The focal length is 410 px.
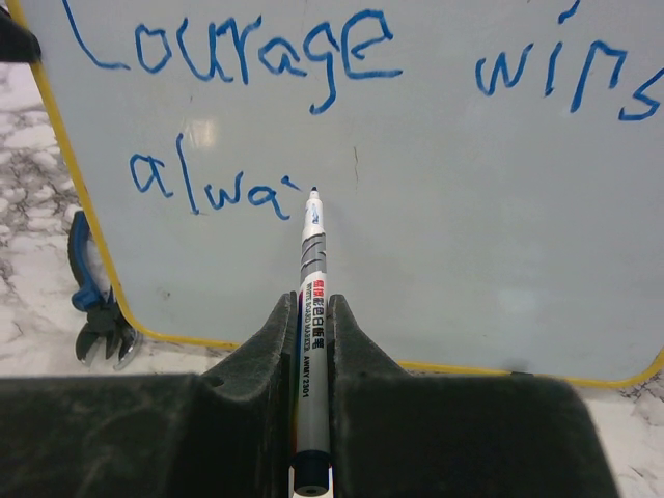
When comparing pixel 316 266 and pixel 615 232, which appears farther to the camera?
pixel 615 232

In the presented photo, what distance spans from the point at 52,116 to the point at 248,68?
0.357 feet

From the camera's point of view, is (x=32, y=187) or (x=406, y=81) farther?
(x=32, y=187)

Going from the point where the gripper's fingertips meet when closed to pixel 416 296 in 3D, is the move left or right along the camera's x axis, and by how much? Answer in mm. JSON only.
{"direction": "right", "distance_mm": 53}

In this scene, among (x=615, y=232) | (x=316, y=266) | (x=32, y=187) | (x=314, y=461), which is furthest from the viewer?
(x=32, y=187)

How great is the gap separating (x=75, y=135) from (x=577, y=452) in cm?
24.7

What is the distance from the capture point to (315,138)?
0.19 meters

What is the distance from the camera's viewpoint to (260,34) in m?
0.17

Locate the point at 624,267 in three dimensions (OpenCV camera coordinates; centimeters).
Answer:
(14.9, 0.8, 20.7)

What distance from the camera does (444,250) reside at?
0.706ft

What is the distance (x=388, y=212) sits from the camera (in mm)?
207

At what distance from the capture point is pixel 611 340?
23.7cm

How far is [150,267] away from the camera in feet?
0.83

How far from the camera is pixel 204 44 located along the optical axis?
0.575ft

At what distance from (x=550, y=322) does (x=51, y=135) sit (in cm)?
51.0

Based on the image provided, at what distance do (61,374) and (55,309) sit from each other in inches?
2.25

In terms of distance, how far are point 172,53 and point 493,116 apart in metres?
0.14

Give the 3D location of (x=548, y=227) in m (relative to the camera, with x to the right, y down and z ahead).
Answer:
(0.105, -0.012, 0.200)

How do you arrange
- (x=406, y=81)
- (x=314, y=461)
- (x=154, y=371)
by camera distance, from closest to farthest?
1. (x=314, y=461)
2. (x=406, y=81)
3. (x=154, y=371)

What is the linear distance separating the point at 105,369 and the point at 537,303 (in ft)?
0.97

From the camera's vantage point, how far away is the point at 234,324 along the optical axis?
10.65 inches

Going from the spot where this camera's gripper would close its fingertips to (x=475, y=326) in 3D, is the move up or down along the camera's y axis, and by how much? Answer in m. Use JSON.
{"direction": "down", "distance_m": 0.025}

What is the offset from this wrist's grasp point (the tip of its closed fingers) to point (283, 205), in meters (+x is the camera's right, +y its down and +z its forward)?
(-0.021, -0.044, 0.066)

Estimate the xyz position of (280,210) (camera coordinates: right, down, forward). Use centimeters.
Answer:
(-2.9, -2.2, 21.6)

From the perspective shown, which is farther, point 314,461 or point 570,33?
point 570,33

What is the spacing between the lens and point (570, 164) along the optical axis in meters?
0.18

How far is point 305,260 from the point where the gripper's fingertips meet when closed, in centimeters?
1.8
